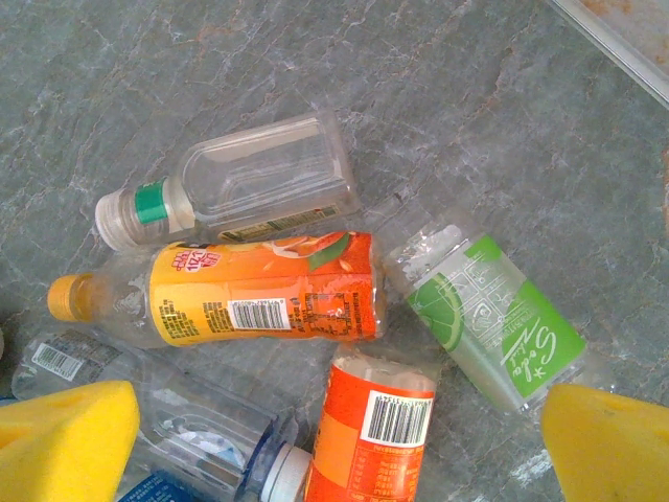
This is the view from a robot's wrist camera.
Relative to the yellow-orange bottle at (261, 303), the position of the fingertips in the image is lower.
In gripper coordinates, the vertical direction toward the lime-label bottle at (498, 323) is down.
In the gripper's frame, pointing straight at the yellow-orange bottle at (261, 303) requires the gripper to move down.
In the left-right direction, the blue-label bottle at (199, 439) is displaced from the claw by 7.8 centimeters to the left.
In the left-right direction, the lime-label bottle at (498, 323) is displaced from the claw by 7.7 centimeters to the right.
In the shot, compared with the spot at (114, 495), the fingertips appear higher.
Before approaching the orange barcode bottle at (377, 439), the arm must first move 1.8 centimeters to the right and 9.5 centimeters down.
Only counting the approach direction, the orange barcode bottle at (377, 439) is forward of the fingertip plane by 6.6 centimeters.
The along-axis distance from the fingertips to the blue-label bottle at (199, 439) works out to 8.7 centimeters.
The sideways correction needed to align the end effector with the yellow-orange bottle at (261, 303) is 4.1 centimeters to the left.
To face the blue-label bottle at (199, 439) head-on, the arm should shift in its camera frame down.
